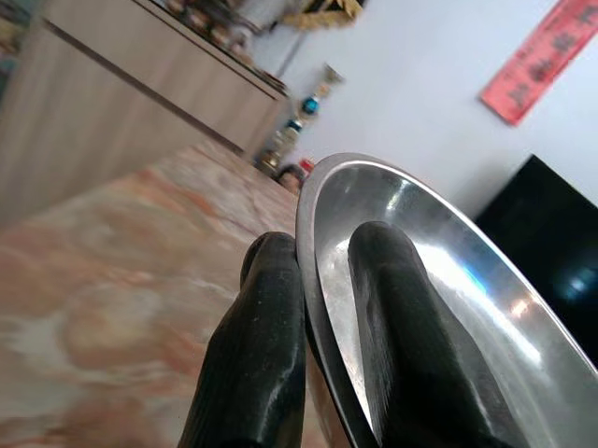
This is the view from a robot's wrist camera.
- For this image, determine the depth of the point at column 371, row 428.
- 66 mm
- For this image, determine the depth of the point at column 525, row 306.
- 197 mm
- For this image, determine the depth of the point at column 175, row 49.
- 870 mm
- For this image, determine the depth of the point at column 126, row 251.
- 346 mm
